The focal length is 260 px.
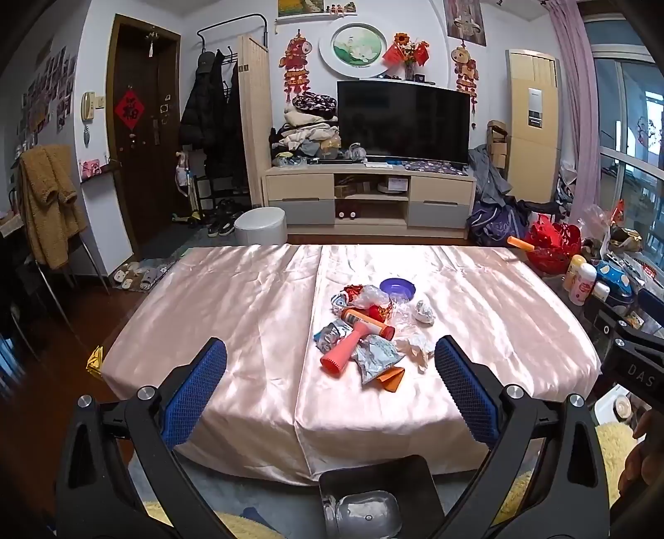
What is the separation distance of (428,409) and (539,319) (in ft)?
1.139

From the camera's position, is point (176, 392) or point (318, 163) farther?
point (318, 163)

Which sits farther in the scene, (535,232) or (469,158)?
(469,158)

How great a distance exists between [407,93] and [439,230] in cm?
110.0

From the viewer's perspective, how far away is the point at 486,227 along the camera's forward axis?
5.031ft

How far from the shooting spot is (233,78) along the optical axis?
1.605 meters

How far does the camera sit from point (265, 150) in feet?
5.503

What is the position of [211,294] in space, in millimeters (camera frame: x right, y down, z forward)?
(-278, 63, 536)

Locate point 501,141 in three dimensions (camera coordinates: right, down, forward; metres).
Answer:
(1.359, -1.008, 1.539)

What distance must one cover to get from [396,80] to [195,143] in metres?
1.742

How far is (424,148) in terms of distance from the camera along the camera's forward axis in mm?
1777

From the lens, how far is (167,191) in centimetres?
203.2

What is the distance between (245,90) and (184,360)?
62.48 inches

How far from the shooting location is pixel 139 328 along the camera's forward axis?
418mm

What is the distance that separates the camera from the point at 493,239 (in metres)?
1.493

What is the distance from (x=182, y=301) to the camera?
0.511 metres

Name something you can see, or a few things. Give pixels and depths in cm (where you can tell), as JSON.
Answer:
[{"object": "orange scrap", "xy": [392, 378], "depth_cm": 32.6}, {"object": "crushed silver foil pouch", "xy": [376, 359], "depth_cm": 33.8}, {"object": "orange tube", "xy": [367, 321], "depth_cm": 41.7}, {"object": "red-and-silver wrapper", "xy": [353, 295], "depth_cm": 46.8}, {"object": "purple lid", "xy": [397, 287]}]

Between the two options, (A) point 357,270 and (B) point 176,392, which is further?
(A) point 357,270
